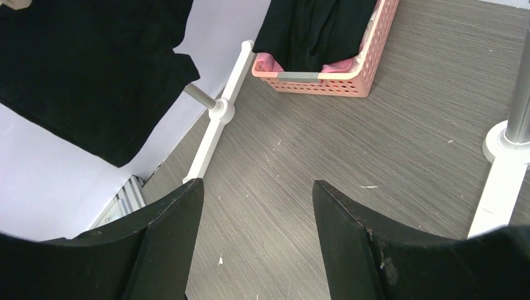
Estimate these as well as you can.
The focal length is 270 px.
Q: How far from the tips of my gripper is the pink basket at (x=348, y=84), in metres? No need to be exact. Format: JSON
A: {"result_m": 0.34}
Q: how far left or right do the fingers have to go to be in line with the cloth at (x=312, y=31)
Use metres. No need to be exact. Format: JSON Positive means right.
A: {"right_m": 0.09}
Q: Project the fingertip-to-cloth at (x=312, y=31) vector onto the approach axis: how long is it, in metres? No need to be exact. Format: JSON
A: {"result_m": 0.37}
